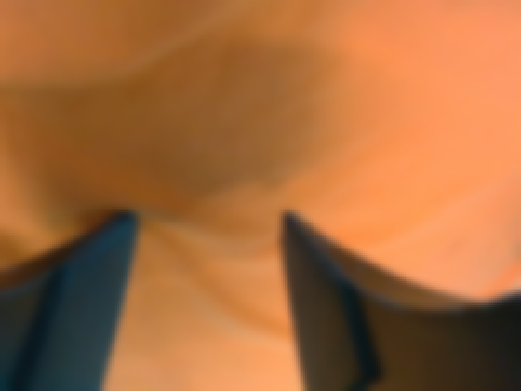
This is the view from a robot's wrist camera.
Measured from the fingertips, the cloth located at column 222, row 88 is 5 centimeters away.
